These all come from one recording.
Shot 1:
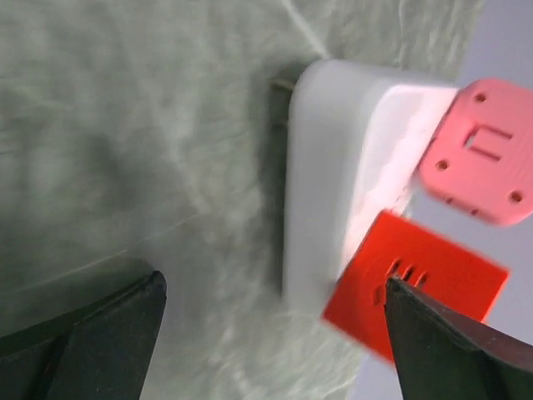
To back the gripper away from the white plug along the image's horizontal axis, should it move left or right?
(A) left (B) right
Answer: (A) left
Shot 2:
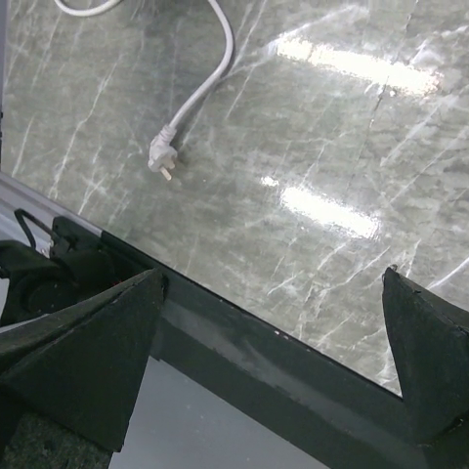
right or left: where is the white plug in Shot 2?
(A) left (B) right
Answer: (A) left
